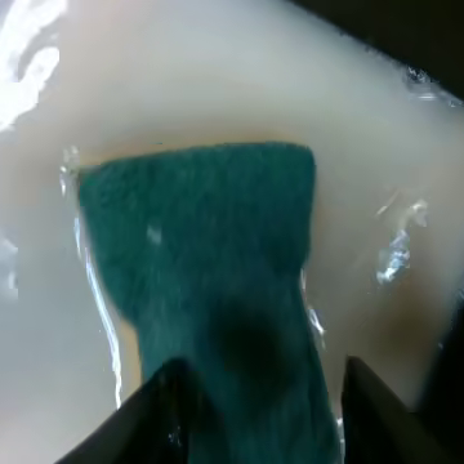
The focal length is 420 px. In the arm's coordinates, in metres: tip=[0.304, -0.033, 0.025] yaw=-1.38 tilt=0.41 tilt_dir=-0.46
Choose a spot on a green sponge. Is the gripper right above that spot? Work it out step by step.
Green sponge: pixel (203, 245)
Spot straight below the gripper: (257, 366)
Gap right in the image: about -0.012 m
Gap up in the image: about 0.029 m
Image right, in the arm's axes = (cos(yaw), sin(yaw)) = (cos(-1.38), sin(-1.38)) = (0.190, -0.982)
Image up, in the arm's axes = (-sin(yaw), cos(yaw)) = (0.982, 0.190)
Move = gap right * image right + gap up * image up = -0.012 * (0.190, -0.982) + 0.029 * (0.982, 0.190) = (0.026, 0.017) m
Goal = tip + move = (0.304, -0.033) + (0.026, 0.017) = (0.330, -0.016) m
Length of the move = sqrt(0.026^2 + 0.017^2) = 0.031 m
Lined up (within 0.02 m)? 0.031 >= 0.02, so no
